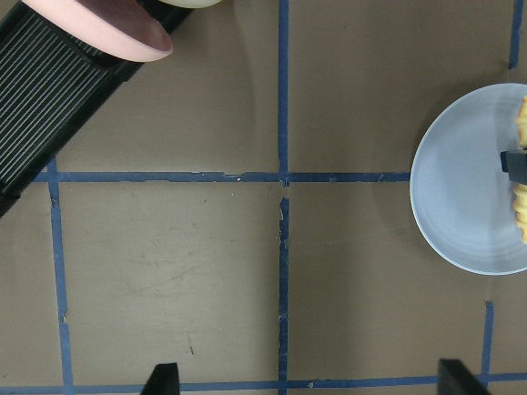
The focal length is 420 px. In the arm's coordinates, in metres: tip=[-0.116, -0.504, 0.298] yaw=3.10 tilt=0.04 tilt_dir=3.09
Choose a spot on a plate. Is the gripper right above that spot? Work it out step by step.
Plate: pixel (461, 188)
Where the gripper would land: (273, 241)
Error right in the picture: about 0.207 m
Error up in the picture: about 0.053 m
Picture right, in the arm's axes = (cos(yaw), sin(yaw)) = (cos(3.10), sin(3.10)) = (-0.999, 0.042)
Picture up, in the arm's axes = (-sin(yaw), cos(yaw)) = (-0.042, -0.999)
Move = error right * picture right + error up * picture up = 0.207 * (-0.999, 0.042) + 0.053 * (-0.042, -0.999) = (-0.209, -0.044) m
New position = tip + move = (-0.116, -0.504) + (-0.209, -0.044) = (-0.325, -0.548) m
Distance to move = sqrt((-0.209)^2 + (-0.044)^2) = 0.214 m
Lined up (within 0.02 m)? 0.214 >= 0.02, so no
